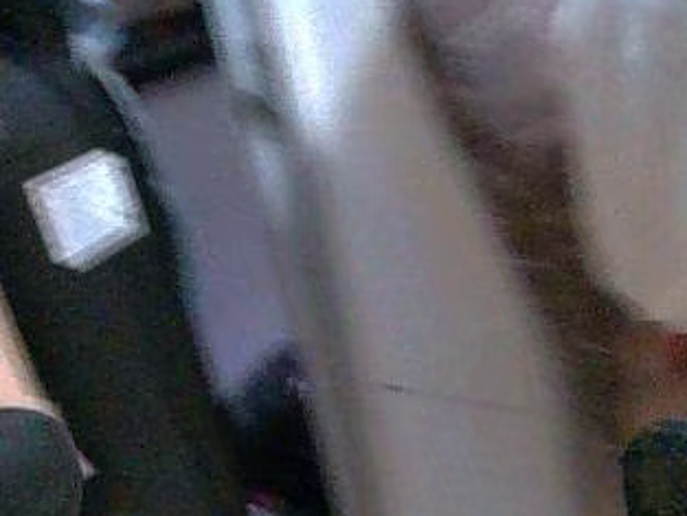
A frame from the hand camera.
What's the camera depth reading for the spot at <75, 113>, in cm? 49.3 cm
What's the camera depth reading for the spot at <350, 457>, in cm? 65.3 cm
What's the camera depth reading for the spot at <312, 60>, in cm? 53.2 cm
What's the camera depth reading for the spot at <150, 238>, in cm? 53.0 cm
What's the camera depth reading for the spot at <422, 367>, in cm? 57.9 cm
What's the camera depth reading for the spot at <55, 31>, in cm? 50.4 cm
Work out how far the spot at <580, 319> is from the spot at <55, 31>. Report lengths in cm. 33.4 cm
